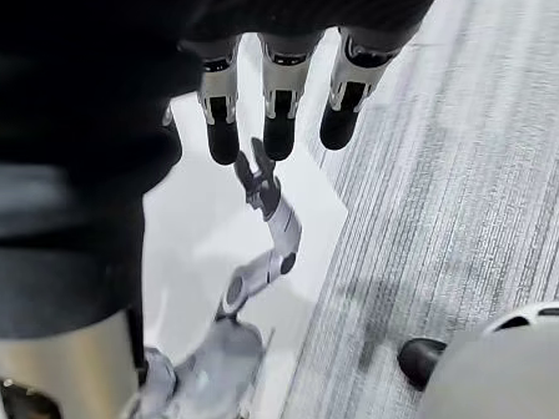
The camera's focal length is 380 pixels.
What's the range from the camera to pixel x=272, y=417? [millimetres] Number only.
510
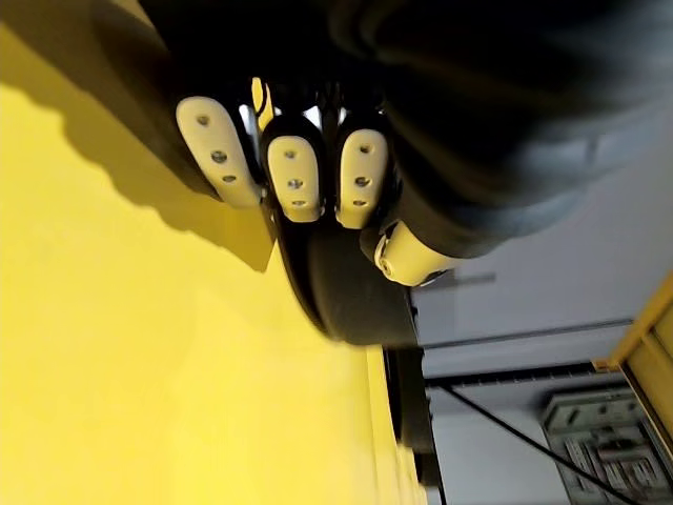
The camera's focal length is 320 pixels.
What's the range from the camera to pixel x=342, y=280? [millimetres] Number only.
156
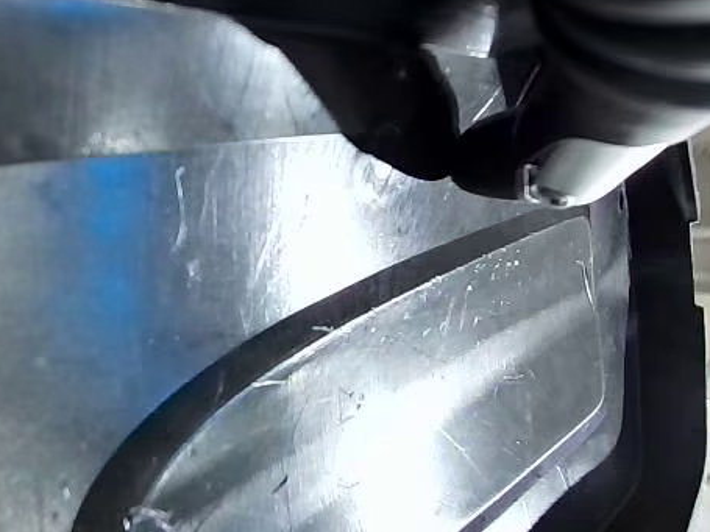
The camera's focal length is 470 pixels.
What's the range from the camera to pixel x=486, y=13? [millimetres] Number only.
89
